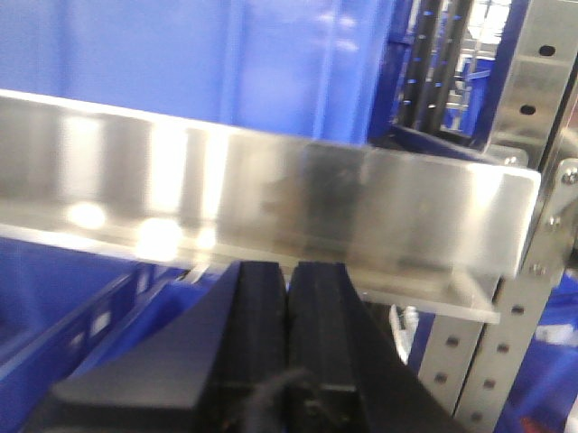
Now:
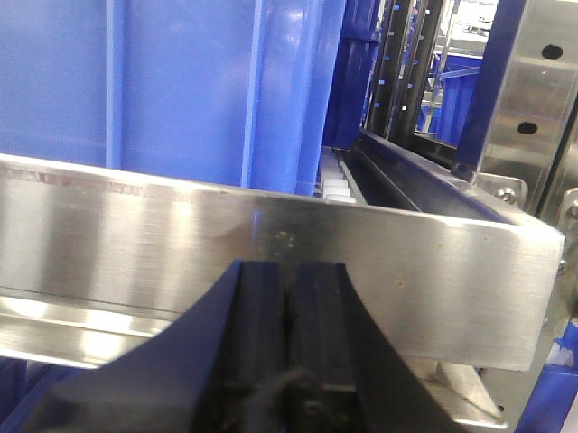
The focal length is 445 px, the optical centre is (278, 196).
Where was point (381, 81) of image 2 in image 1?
[411, 80]
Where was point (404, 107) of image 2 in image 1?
[431, 105]
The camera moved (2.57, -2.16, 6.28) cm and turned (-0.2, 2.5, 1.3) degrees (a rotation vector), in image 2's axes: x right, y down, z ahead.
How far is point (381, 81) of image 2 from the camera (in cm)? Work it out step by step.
Match in image 1: (411, 80)
Lens distortion: small
Corrected for the turn = (411, 80) rotated by (0.2, -2.5, -1.3) degrees = (388, 77)
Disparity in x = 388 - 381 = 7 px, too small to triangulate
Estimated depth ≈ 76.3 cm
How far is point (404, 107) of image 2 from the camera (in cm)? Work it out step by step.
Match in image 1: (431, 105)
Lens distortion: small
Corrected for the turn = (431, 105) rotated by (0.2, -2.5, -1.3) degrees = (408, 101)
Disparity in y = 101 - 107 = -6 px, too small to triangulate
Estimated depth ≈ 77.7 cm
